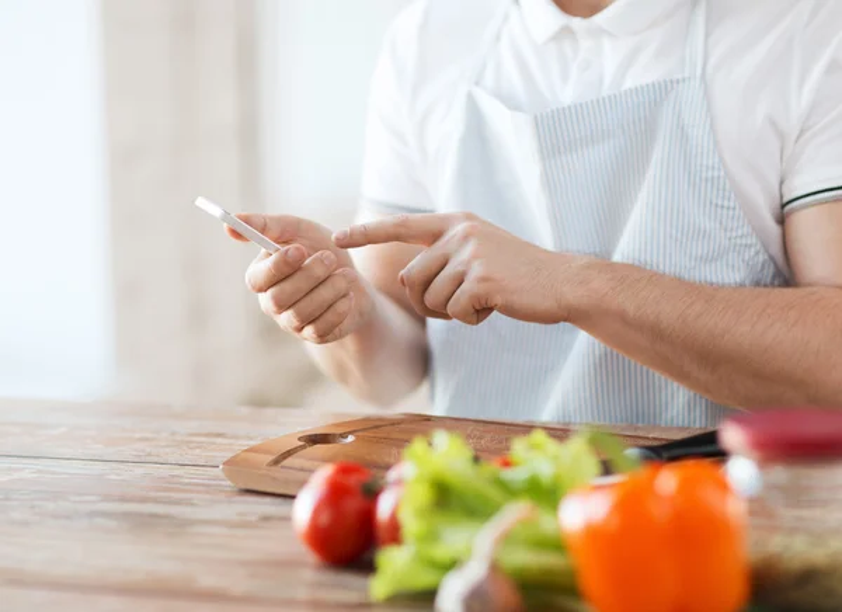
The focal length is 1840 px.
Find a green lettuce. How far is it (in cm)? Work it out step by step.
Location: (476, 500)
Opposite edges: (375, 559), (622, 458)
Apparent size = √((622 - 375)² + (559 - 458)²) = 267 px
Real size ≈ 16.4 cm
Distance from the camera = focal length · real size / apparent size = 1840 · 16.4 / 267 = 113.0 cm
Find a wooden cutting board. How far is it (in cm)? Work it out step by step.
Location: (373, 448)
Opposite edges: (222, 465), (664, 440)
Apparent size = √((664 - 222)² + (465 - 440)²) = 443 px
Real size ≈ 35.8 cm
Distance from the camera = focal length · real size / apparent size = 1840 · 35.8 / 443 = 148.7 cm
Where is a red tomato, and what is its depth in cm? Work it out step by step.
Location: (337, 513)
Opposite edges: (330, 563), (344, 463)
Apparent size = √((344 - 330)² + (563 - 463)²) = 101 px
Real size ≈ 6.6 cm
Distance from the camera = focal length · real size / apparent size = 1840 · 6.6 / 101 = 120.2 cm
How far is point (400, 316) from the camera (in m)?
1.819
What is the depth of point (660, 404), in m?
1.717
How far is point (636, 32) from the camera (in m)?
1.705
